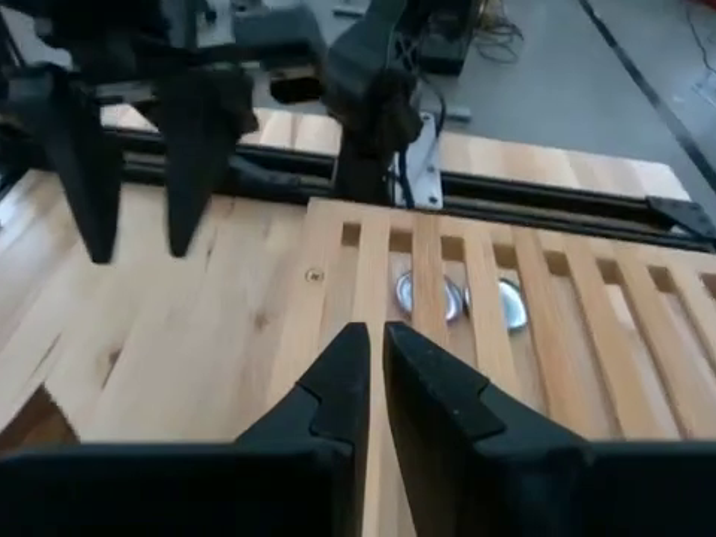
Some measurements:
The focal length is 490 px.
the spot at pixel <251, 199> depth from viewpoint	502 millimeters
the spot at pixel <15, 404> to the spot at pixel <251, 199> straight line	277 millimeters
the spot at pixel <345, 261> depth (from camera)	231 millimeters
